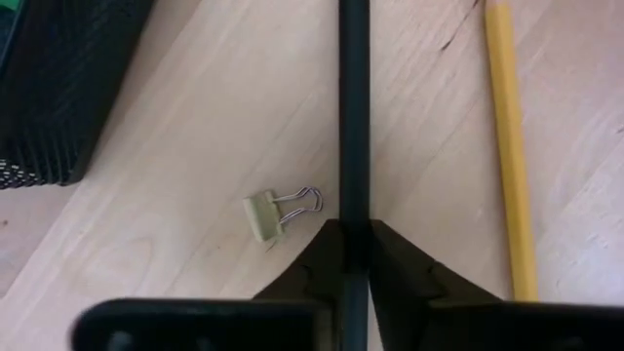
Relative to the camera, the wooden pencil located at (508, 146) sits at a depth of 9.0 centimeters.
From the viewpoint of this photo, pixel (253, 159) is 9.3 centimeters away.
The camera is separated from the small binder clip located at (278, 211) by 9.6 centimeters.
In this image, the depth of pixel (82, 182) is roughly 9.6 centimeters.
